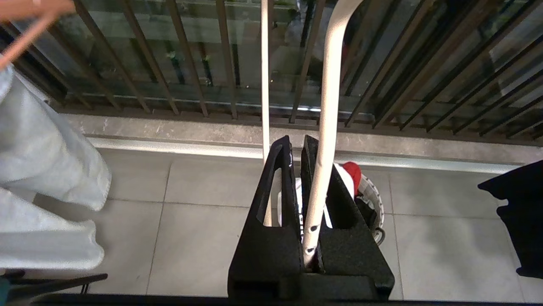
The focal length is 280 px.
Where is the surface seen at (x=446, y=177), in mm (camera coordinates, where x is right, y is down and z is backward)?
(975, 123, -1524)

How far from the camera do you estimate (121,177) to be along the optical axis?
56.56 inches

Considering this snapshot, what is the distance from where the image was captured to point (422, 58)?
88.2 centimetres

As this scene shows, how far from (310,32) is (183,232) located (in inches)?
42.61

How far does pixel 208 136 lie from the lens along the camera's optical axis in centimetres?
125.8

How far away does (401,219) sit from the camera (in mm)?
1439

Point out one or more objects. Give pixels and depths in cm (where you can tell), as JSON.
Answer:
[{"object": "hanger", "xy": [328, 106]}, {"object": "laundry basket", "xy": [376, 200], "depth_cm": 113.4}]

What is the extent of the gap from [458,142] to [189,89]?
124.8 cm

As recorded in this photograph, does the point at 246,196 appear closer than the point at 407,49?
No

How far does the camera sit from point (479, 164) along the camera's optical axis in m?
1.418

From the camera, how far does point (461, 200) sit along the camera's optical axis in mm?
1493

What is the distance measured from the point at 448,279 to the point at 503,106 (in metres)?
0.846

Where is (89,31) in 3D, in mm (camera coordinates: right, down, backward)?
(-551, -377, -843)

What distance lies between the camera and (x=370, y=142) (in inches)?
50.61

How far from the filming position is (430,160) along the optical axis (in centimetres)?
129.4

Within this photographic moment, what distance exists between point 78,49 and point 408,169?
1555mm

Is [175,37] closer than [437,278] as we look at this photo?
Yes

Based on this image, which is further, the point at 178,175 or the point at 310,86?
the point at 178,175
